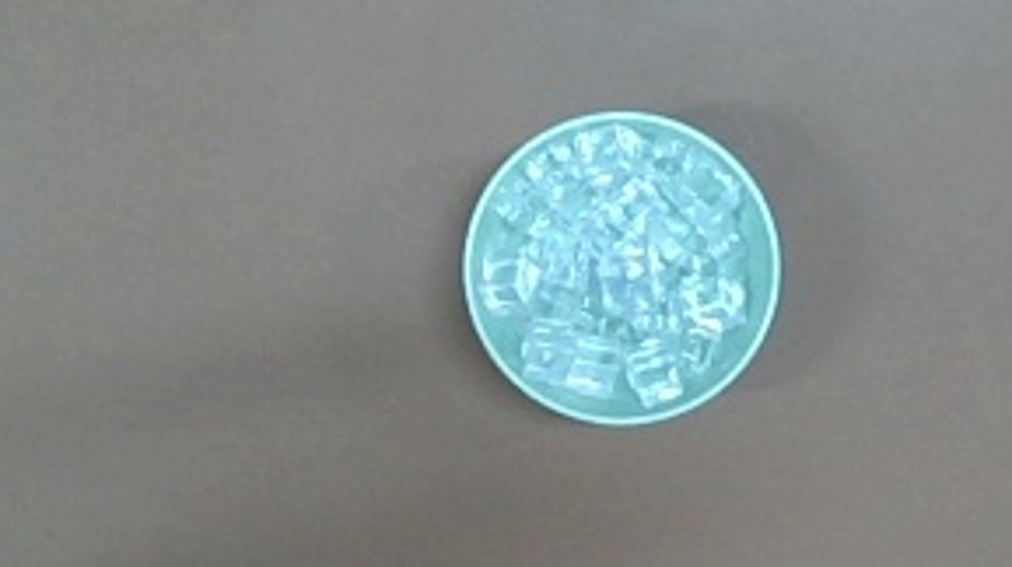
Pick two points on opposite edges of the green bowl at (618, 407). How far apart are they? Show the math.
Physical size ≈ 13.6 cm
Edge pixels: (463, 269), (779, 269)
Apparent size = 779 - 463 = 316 px
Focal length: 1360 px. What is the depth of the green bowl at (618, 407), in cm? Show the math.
Depth = focal length · physical size / apparent size = 1360 · 13.6 / 316 = 58.5 cm
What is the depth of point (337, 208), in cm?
62.3
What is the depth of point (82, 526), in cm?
64.5
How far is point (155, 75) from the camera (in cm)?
61.1
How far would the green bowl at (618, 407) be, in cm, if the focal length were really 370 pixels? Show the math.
Depth = focal length · physical size / apparent size = 370 · 13.6 / 316 = 15.9 cm
